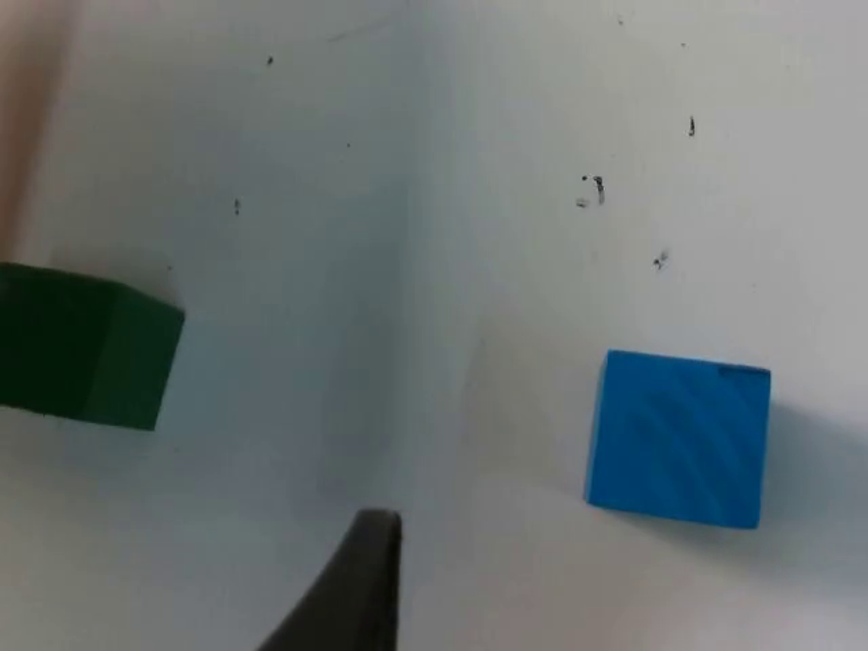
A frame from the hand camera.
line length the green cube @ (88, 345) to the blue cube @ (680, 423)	20 centimeters.
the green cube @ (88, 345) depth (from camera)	28 centimeters.
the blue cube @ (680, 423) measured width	5 centimeters.
